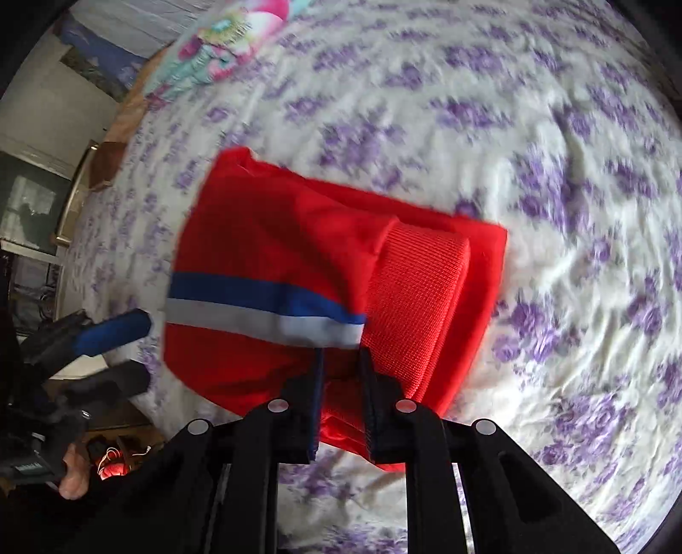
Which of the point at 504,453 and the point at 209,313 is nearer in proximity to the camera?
the point at 504,453

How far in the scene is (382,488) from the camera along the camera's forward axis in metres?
0.127

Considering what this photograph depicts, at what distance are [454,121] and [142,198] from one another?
0.450 m

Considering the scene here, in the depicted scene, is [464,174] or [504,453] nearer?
[504,453]

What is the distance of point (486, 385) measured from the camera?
0.403 feet

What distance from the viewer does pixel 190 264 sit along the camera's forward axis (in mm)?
169

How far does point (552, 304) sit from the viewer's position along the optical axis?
0.380 ft

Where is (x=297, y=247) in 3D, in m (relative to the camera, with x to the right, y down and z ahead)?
(-0.024, -0.022, 0.136)

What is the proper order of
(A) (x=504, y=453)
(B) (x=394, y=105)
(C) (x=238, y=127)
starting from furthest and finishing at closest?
1. (C) (x=238, y=127)
2. (B) (x=394, y=105)
3. (A) (x=504, y=453)

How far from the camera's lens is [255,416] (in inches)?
2.81

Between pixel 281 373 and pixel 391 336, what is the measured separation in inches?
2.62

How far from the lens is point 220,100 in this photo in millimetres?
278

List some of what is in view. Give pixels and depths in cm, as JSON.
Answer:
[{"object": "ribbed waistband", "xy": [414, 298], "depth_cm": 11.0}]

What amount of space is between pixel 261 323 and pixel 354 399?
0.067 meters

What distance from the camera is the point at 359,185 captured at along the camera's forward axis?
0.176 metres

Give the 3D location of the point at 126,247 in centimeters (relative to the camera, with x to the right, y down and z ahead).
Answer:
(-34.8, -6.8, 31.3)

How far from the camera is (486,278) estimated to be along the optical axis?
4.55 inches

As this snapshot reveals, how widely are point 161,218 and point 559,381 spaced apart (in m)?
0.424
